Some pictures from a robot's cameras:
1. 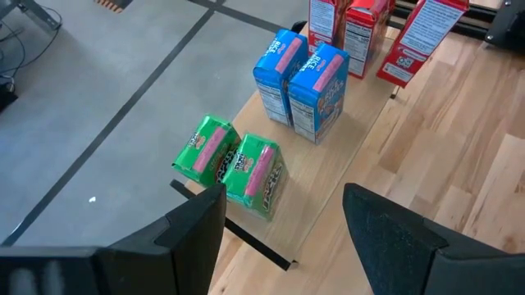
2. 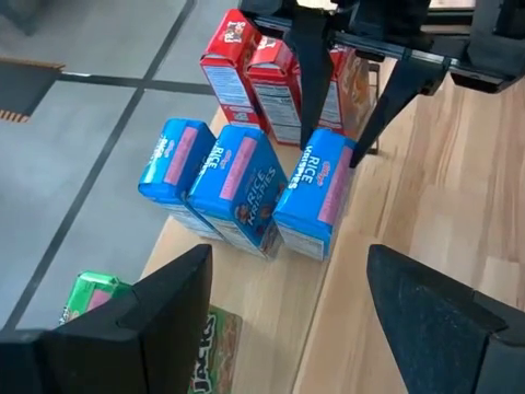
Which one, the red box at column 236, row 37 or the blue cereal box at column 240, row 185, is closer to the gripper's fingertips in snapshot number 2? The blue cereal box
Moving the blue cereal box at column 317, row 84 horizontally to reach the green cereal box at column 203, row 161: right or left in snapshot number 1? Left
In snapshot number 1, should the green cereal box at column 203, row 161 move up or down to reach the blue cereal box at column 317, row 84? Up
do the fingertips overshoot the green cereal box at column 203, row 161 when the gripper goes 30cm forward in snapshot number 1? Yes
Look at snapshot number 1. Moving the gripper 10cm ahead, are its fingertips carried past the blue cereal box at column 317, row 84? No
